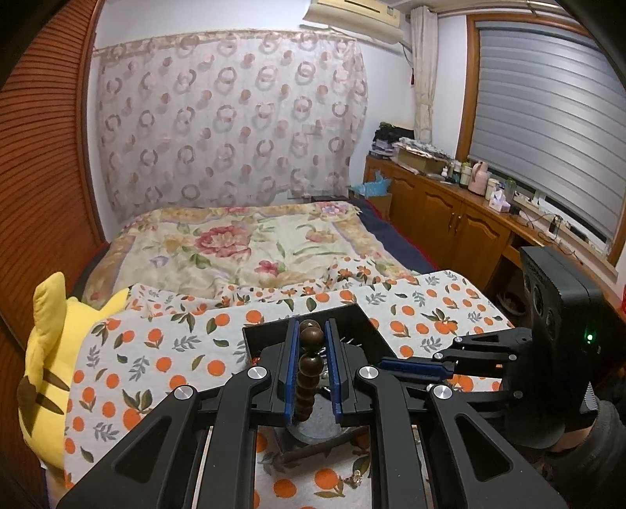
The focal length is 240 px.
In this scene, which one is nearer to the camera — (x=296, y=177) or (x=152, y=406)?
(x=152, y=406)

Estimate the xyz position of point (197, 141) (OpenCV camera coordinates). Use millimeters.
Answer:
(-901, -973, 1539)

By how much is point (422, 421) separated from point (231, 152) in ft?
6.62

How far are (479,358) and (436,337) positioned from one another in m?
0.17

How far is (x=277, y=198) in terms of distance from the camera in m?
2.06

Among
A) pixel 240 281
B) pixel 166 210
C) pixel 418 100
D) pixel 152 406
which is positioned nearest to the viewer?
pixel 152 406

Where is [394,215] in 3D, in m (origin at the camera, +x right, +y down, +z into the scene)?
(0.671, -0.425, 1.872)

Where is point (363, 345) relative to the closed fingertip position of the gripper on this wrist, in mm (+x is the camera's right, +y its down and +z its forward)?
(57, 52, 124)

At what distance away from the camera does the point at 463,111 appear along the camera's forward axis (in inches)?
53.97

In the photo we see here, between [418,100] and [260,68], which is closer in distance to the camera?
[260,68]

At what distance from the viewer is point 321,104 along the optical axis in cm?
167.6

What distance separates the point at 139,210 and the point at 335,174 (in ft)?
5.84

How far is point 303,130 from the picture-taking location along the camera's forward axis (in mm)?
1779

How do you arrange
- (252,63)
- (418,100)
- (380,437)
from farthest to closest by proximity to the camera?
1. (418,100)
2. (252,63)
3. (380,437)

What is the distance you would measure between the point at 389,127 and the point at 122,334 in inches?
89.19

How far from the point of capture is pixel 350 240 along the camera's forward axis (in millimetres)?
1100

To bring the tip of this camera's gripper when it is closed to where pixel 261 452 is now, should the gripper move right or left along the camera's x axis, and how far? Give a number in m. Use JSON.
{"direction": "left", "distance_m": 0.047}

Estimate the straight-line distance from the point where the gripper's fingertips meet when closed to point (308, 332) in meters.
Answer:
0.01

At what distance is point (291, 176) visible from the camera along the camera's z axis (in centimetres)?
198.5

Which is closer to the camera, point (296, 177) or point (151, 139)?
point (151, 139)

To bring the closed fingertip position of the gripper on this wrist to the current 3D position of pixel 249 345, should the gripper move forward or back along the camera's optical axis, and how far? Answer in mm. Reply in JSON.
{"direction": "forward", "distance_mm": 94}

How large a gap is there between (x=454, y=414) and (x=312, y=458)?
0.579 feet

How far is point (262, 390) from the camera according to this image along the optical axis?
0.249 ft

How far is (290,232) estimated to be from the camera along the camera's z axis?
1.13m

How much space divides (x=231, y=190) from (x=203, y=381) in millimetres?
1909

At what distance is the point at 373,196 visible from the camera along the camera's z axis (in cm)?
180.5

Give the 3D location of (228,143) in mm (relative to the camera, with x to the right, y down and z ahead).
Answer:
(-670, -979, 1644)
